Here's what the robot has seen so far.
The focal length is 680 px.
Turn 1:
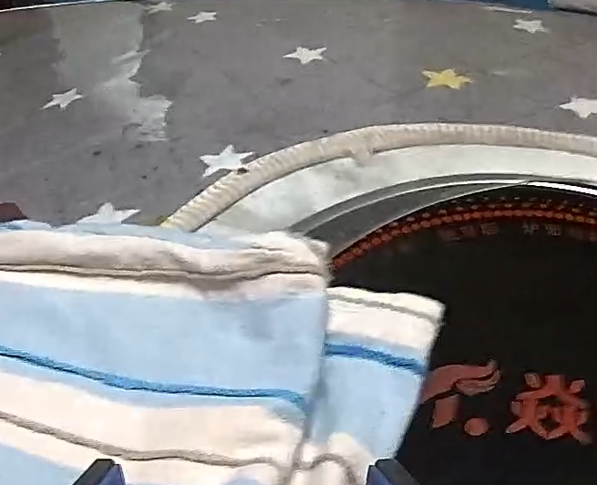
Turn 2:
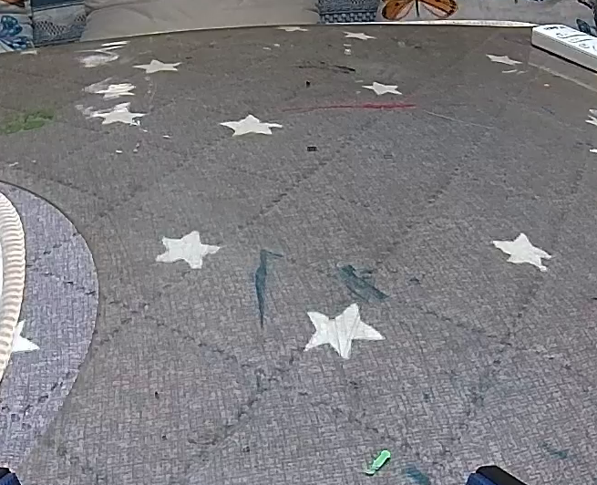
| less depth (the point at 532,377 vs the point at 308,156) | The point at 532,377 |
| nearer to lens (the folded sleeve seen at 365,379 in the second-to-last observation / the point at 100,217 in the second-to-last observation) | The folded sleeve seen at 365,379 in the second-to-last observation |
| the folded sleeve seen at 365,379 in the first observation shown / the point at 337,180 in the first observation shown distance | 11 cm |
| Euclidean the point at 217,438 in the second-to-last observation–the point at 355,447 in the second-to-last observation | 3 cm |
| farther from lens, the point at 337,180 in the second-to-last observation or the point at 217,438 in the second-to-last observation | The point at 337,180 in the second-to-last observation |
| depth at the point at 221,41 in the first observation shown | 41 cm |
